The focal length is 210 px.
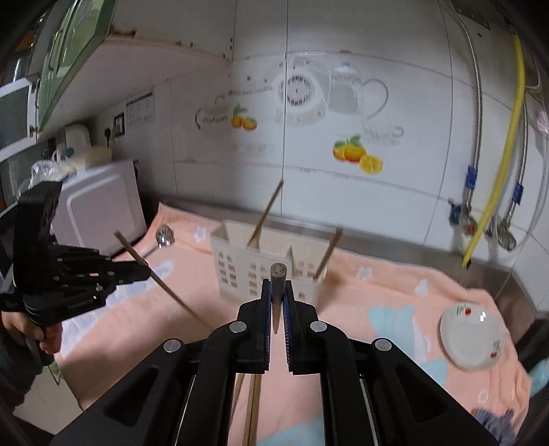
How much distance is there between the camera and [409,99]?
0.863 feet

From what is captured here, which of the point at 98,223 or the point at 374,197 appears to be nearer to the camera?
the point at 374,197

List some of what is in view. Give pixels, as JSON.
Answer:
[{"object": "small white dish", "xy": [470, 338]}]

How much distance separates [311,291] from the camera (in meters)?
0.309

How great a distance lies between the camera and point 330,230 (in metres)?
0.425

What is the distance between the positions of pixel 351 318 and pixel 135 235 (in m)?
0.629

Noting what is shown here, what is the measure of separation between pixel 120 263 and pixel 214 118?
15.25 inches

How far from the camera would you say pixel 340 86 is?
304 millimetres

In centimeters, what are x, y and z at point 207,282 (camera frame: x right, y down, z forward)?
(-14.5, 10.6, 43.9)

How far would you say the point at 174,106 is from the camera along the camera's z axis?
444 millimetres

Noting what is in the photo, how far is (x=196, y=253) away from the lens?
531 mm

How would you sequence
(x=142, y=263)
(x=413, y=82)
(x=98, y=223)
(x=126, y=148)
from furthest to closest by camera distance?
1. (x=126, y=148)
2. (x=98, y=223)
3. (x=413, y=82)
4. (x=142, y=263)

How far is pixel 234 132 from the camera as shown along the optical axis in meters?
0.425

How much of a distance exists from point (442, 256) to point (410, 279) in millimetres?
91

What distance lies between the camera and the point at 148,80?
14.54 inches

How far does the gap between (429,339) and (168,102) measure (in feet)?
2.725

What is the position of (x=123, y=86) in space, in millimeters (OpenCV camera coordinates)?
(-396, -386, 342)

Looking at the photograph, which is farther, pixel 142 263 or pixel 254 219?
pixel 254 219
